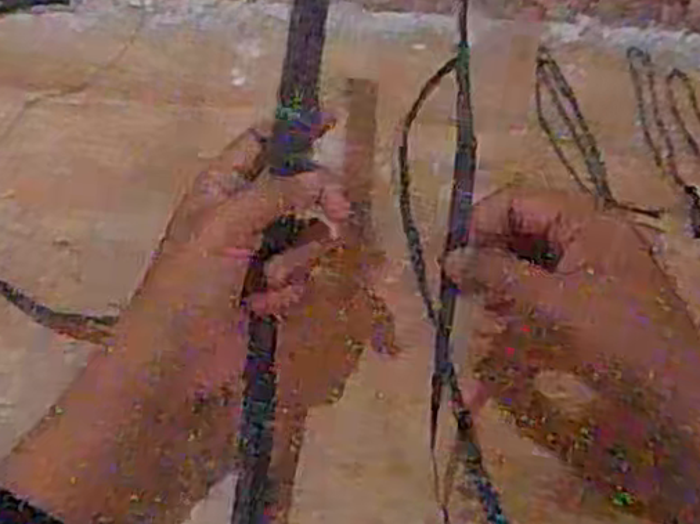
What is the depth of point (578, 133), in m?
0.49
